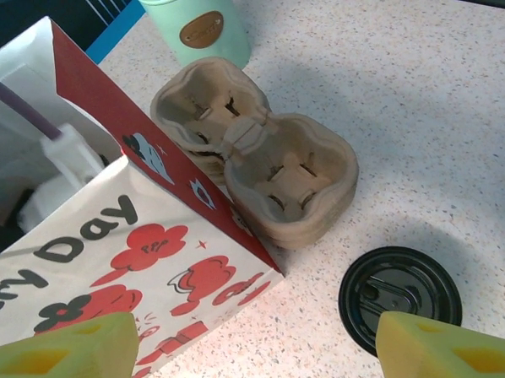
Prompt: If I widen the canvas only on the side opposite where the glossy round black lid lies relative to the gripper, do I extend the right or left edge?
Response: left

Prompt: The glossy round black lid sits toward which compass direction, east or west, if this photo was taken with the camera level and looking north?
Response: east

